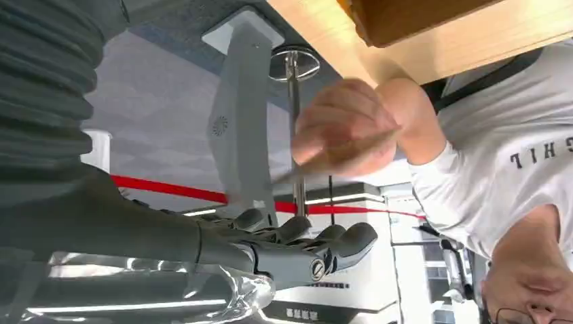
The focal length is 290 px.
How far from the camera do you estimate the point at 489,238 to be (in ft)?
2.154

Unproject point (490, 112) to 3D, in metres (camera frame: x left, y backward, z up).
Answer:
(-0.486, -0.693, 0.117)

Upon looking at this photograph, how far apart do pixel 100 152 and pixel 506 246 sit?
2687 mm

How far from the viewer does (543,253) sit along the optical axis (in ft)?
1.867

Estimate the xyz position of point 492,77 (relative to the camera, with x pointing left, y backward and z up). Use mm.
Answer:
(-459, -648, 188)

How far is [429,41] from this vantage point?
0.421 m

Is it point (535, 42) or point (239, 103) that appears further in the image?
point (239, 103)

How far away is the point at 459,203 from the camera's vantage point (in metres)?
0.654

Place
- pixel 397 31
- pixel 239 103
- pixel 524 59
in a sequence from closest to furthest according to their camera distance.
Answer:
pixel 397 31, pixel 524 59, pixel 239 103

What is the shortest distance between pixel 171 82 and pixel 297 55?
800 mm

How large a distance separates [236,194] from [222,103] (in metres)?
0.424

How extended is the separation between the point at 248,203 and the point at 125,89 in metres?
1.313

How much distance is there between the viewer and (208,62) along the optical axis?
1.644 metres

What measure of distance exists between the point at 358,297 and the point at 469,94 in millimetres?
3796

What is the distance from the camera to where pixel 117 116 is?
86.16 inches

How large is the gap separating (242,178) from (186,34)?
819mm

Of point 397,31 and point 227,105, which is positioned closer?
point 397,31

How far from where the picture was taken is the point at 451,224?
684 millimetres

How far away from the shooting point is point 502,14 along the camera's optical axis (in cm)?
37.7

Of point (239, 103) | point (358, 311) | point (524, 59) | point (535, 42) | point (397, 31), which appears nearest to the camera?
point (397, 31)

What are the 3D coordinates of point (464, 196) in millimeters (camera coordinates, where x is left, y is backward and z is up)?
(-399, -651, -77)

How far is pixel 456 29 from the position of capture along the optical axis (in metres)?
0.400

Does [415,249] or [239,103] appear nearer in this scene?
[239,103]
